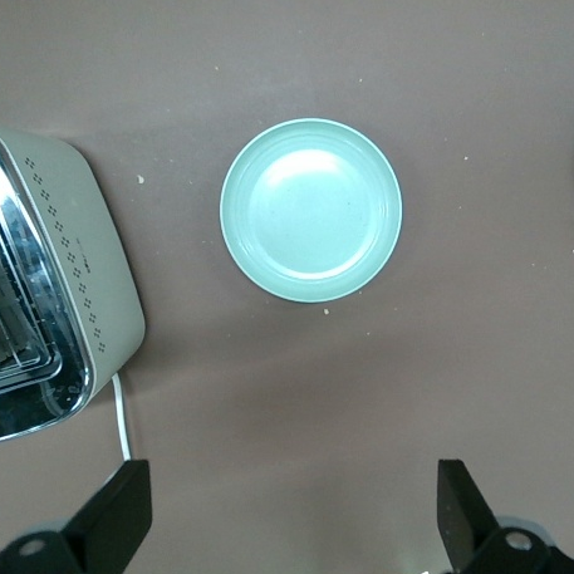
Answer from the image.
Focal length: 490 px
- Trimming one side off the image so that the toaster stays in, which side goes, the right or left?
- Right
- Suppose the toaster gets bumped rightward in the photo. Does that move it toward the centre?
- Yes
